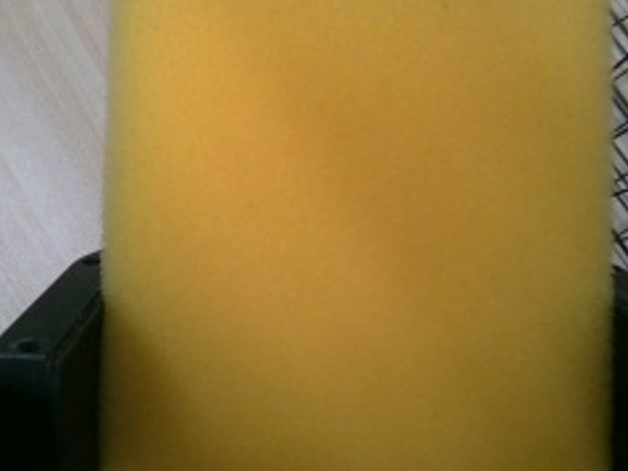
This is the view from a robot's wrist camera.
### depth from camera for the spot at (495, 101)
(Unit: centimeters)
7.3 cm

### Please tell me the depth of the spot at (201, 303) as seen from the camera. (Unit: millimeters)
73 mm

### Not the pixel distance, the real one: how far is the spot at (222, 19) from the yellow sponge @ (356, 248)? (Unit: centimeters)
3.3 cm

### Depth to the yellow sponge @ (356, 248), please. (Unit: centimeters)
7.3 cm

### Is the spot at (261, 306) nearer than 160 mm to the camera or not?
yes

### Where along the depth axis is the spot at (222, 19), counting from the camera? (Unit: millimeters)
70 mm

